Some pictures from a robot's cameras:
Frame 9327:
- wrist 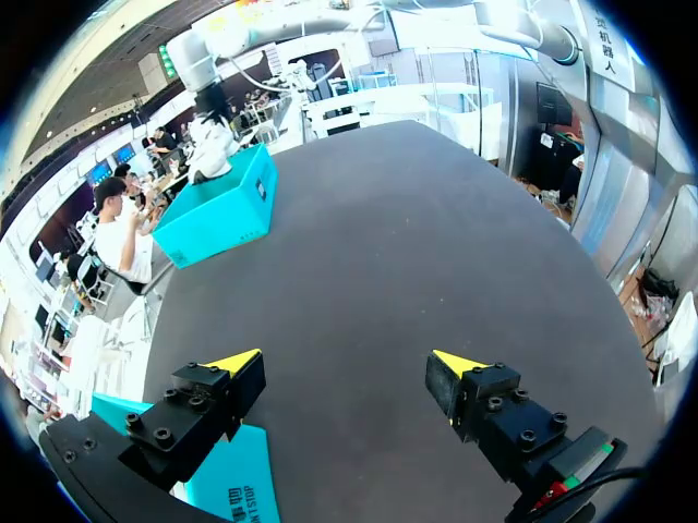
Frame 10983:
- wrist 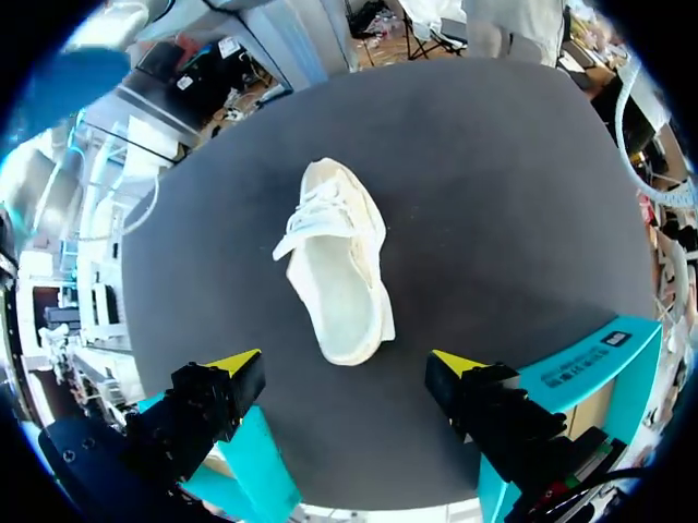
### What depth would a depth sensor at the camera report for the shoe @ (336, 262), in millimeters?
247 millimetres

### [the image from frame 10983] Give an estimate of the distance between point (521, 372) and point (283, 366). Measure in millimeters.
398 millimetres

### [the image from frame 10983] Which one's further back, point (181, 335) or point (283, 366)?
point (181, 335)

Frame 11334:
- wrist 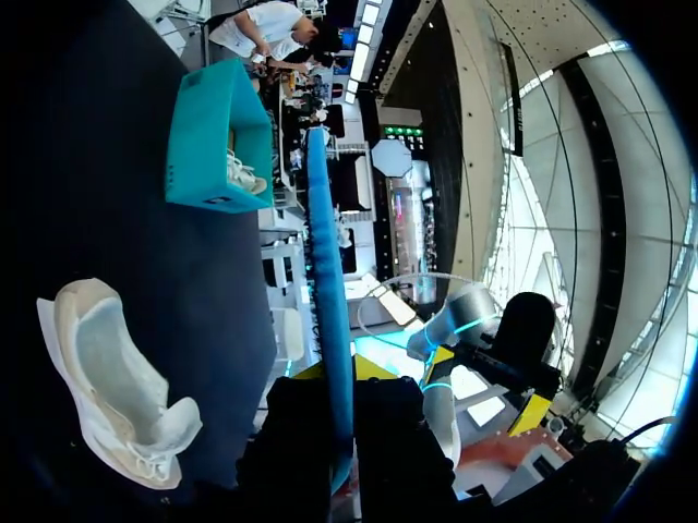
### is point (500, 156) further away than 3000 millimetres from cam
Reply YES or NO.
YES

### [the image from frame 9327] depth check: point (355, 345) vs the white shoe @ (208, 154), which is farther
the white shoe @ (208, 154)

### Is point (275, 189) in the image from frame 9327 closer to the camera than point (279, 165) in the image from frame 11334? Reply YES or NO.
YES

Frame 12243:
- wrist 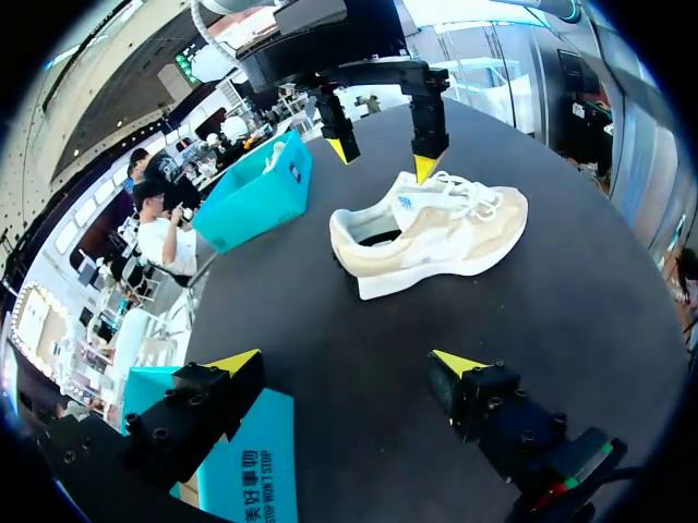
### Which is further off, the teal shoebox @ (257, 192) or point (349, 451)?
the teal shoebox @ (257, 192)

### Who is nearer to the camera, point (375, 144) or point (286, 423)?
point (286, 423)

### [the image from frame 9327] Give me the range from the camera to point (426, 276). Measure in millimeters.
347 millimetres

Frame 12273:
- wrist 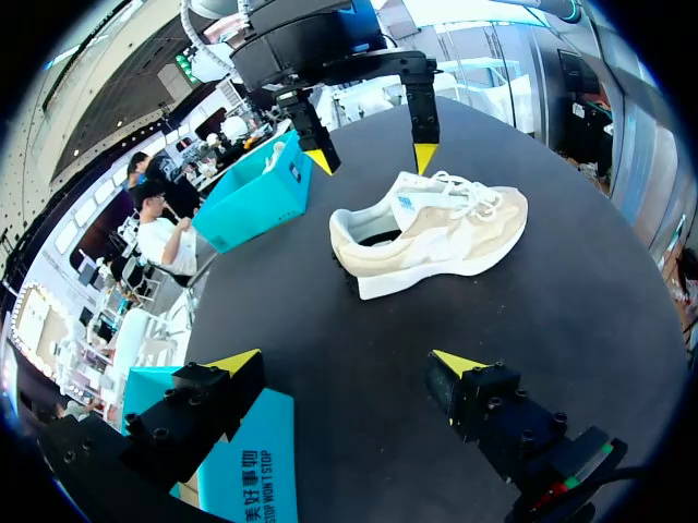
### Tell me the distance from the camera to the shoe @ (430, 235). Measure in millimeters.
242 millimetres

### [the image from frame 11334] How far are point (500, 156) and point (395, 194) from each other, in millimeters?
3415 millimetres

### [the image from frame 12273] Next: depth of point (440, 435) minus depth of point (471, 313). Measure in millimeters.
-69 millimetres

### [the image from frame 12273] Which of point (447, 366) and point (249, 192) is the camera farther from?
point (249, 192)

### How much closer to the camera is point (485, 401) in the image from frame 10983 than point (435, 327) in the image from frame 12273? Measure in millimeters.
204 millimetres

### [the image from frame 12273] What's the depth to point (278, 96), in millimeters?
153 millimetres

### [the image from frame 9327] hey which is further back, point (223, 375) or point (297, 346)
point (297, 346)

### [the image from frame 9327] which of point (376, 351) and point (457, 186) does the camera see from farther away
point (457, 186)

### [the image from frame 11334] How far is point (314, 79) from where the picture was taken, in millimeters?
3091 millimetres

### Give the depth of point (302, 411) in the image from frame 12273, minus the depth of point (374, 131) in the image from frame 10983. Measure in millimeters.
-97 millimetres

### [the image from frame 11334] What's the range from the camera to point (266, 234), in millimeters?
3465 millimetres

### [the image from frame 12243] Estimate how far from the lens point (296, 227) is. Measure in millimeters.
518 millimetres

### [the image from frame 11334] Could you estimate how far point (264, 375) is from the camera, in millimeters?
784 millimetres

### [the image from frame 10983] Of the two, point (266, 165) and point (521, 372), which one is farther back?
point (266, 165)

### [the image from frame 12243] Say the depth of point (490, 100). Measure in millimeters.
1396 millimetres

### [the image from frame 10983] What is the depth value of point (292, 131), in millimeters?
395 millimetres

